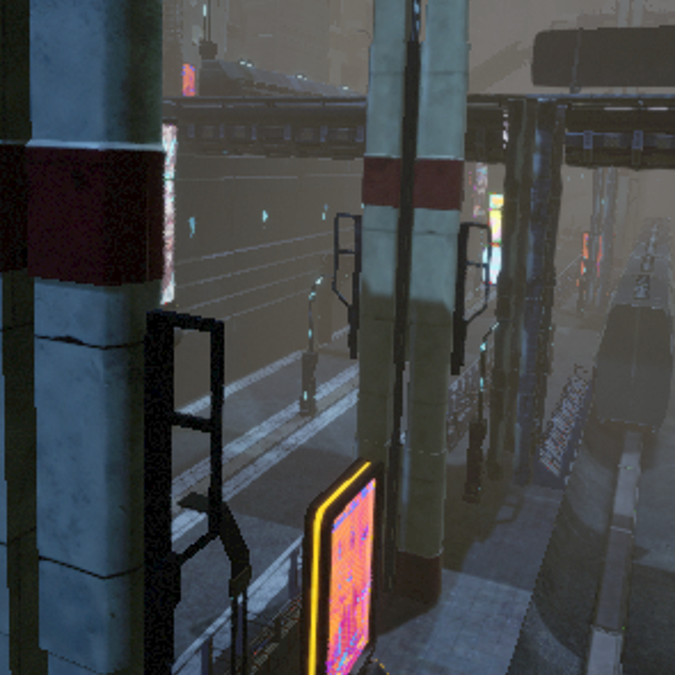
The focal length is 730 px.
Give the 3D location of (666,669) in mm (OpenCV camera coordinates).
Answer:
(7462, 7358, 17814)

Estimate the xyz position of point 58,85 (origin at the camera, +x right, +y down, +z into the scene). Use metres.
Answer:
(-2.25, -2.05, 5.67)

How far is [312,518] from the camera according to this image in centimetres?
1153

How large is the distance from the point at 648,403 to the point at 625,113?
43.6 feet

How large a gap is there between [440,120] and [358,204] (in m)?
28.9

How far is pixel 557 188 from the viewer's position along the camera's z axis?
23.8 m

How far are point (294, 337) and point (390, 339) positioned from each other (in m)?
21.9

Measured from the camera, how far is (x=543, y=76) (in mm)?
26023

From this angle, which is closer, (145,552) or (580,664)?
(145,552)

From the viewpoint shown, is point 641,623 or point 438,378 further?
point 641,623

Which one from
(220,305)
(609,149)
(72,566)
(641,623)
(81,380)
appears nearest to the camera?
(81,380)

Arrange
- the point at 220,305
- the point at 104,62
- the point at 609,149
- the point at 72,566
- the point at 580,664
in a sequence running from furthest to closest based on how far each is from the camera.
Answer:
1. the point at 220,305
2. the point at 609,149
3. the point at 580,664
4. the point at 72,566
5. the point at 104,62

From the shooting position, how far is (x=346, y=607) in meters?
17.6

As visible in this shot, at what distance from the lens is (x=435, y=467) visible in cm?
1695

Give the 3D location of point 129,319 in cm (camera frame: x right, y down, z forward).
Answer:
(-172, -18, 607)

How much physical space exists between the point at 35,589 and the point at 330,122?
63.8ft

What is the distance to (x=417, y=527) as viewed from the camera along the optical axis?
17410mm

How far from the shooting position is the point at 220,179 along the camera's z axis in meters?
29.5

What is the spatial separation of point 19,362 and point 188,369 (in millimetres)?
23443

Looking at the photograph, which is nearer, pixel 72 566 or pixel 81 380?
pixel 81 380

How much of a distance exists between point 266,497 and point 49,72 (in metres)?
18.3

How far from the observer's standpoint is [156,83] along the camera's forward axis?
584cm

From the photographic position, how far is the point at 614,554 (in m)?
21.0
